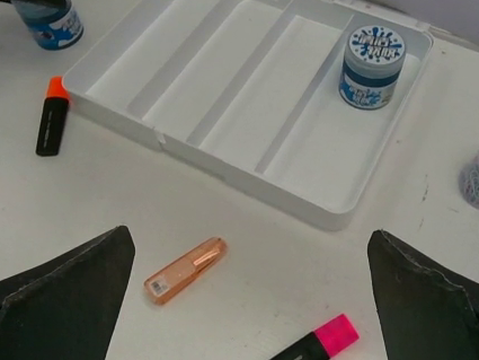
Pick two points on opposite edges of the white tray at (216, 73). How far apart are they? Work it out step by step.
Physical size ≈ 36.1 cm
Opposite edges: (129, 14), (388, 135)
Size in pixels = √((388 − 129)² + (135 − 14)²) = 286 px
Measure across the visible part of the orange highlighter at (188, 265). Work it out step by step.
Physical size ≈ 8.6 cm
Opposite edges: (149, 296), (223, 240)
Size in pixels = √((223 − 149)² + (296 − 240)²) = 93 px
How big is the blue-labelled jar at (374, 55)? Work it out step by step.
Physical size ≈ 8.8 cm
Opposite edges: (365, 109), (379, 26)
Size in pixels = √((379 − 365)² + (109 − 26)²) = 84 px
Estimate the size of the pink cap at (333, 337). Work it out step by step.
Physical size ≈ 3.0 cm
Opposite edges: (322, 344), (352, 325)
Size in pixels = √((352 − 322)² + (344 − 325)²) = 36 px
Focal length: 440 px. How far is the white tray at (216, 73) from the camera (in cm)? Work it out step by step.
Depth = focal length × physical size ÷ size in pixels = 440 × 36.1 ÷ 286 = 55.5 cm
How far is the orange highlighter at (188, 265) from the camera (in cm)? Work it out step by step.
Depth = focal length × physical size ÷ size in pixels = 440 × 8.6 ÷ 93 = 40.7 cm
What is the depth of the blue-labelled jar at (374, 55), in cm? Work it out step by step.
Depth = focal length × physical size ÷ size in pixels = 440 × 8.8 ÷ 84 = 46.1 cm
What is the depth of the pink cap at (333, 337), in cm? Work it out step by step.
Depth = focal length × physical size ÷ size in pixels = 440 × 3.0 ÷ 36 = 36.7 cm
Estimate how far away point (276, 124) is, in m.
0.502
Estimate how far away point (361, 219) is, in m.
0.446
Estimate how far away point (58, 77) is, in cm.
52.9
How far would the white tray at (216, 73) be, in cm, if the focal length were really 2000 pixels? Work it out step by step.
Depth = focal length × physical size ÷ size in pixels = 2000 × 36.1 ÷ 286 = 252.4 cm
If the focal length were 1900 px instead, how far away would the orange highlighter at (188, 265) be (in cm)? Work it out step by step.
Depth = focal length × physical size ÷ size in pixels = 1900 × 8.6 ÷ 93 = 175.7 cm
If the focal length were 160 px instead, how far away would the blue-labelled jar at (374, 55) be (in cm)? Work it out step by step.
Depth = focal length × physical size ÷ size in pixels = 160 × 8.8 ÷ 84 = 16.8 cm
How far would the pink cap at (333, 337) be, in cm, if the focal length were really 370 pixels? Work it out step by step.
Depth = focal length × physical size ÷ size in pixels = 370 × 3.0 ÷ 36 = 30.8 cm
